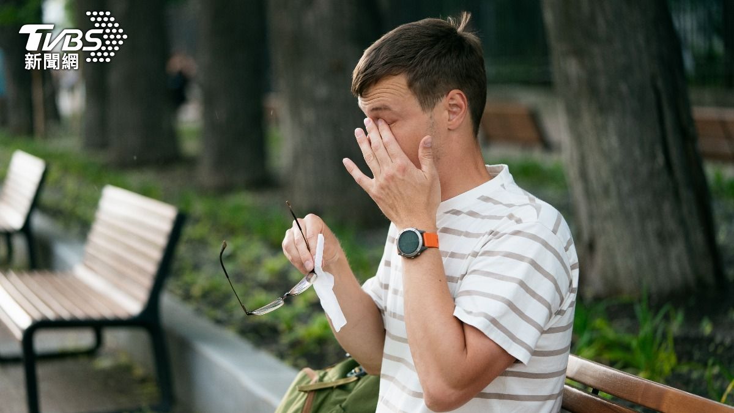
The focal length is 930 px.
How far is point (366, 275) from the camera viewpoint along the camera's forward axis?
19.4 feet

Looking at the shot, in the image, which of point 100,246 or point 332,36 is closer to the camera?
point 100,246

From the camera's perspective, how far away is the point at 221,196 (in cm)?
1112

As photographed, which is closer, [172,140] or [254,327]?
[254,327]

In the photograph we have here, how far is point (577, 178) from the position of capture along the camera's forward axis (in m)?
5.25

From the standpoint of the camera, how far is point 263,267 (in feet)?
22.2

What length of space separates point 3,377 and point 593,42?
3.96m

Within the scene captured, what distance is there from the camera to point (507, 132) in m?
14.4

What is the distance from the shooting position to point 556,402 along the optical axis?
7.32ft

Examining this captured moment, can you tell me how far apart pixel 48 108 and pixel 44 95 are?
2501 millimetres

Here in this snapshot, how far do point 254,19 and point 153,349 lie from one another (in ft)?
22.8

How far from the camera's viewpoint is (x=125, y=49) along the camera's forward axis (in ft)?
45.0

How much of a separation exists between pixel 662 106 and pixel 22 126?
60.3 ft

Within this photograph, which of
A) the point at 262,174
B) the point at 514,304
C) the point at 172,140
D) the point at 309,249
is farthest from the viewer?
the point at 172,140

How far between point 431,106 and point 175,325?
3.30 m

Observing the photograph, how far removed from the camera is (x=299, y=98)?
8.56 meters

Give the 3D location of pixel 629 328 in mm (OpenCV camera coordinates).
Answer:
(1310, 608, 4637)

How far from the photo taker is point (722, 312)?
475 centimetres

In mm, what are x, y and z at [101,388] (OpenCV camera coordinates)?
(-1525, 1042, 5324)

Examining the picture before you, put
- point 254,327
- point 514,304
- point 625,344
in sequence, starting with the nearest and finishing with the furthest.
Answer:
point 514,304
point 625,344
point 254,327

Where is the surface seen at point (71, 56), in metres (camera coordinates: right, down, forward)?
(-1.44, -0.73, 4.52)

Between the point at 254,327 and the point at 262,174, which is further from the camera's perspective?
the point at 262,174

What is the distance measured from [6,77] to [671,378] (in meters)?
21.0
